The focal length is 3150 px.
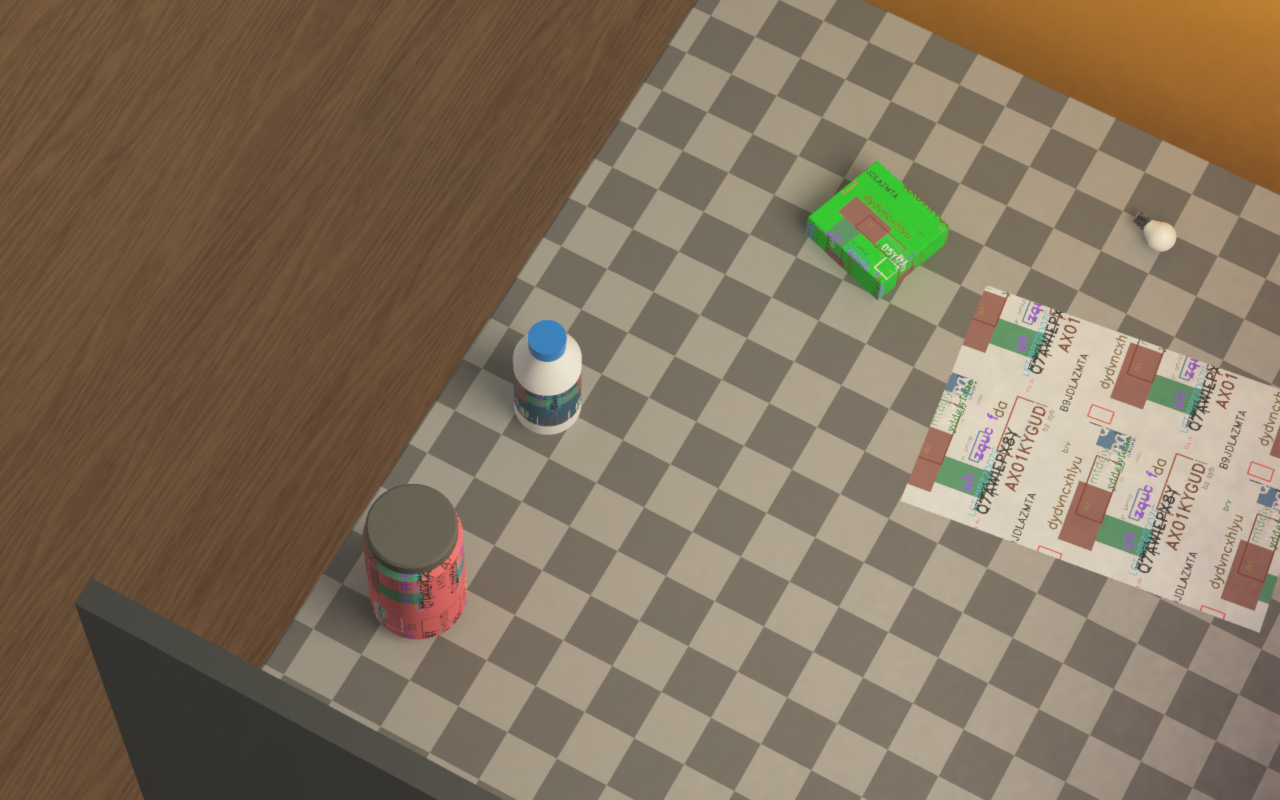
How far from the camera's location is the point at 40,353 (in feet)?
11.547

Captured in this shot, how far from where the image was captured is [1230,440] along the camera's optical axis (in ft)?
8.290

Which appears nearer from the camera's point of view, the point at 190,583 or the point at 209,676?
the point at 209,676

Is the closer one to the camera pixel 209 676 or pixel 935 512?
pixel 209 676

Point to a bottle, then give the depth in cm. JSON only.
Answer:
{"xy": [547, 379], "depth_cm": 243.8}

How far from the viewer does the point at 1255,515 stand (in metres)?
2.498

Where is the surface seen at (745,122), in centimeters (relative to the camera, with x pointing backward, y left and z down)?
(-264.9, -8.9, -23.3)

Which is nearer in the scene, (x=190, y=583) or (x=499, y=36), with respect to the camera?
(x=190, y=583)

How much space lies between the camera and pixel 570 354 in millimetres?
2440

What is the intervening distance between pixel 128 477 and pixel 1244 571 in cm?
142.5

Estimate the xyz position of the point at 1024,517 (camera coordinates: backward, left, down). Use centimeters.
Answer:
(-249.2, -30.4, 9.3)

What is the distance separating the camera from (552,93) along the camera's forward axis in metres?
3.687

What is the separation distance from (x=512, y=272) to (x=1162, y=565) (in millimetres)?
1265

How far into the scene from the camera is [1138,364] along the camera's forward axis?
2.555 meters

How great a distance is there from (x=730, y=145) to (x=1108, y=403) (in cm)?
38.4

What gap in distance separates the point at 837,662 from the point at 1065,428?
27.7cm

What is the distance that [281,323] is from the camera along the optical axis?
3543mm

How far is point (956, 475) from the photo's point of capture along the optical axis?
8.226 ft
